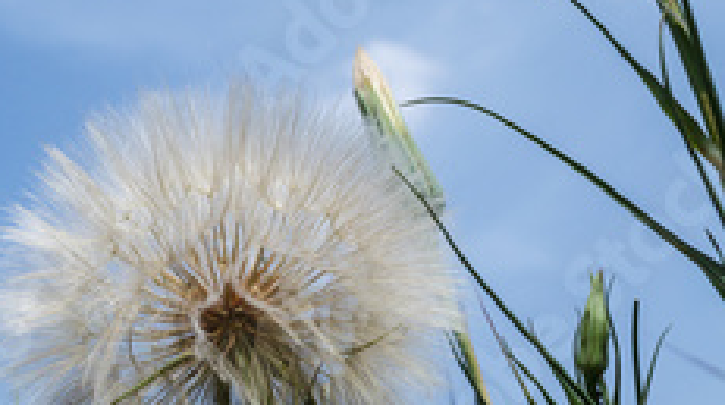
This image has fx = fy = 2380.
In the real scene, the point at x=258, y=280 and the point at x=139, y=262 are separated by 1 inch, point to point.
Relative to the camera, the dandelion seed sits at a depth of 19 inches.
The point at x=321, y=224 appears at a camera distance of 19 inches.
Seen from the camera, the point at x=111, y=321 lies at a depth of 19 inches.
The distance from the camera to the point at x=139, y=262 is 19 inches.
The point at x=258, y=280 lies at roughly 19 inches from the camera.
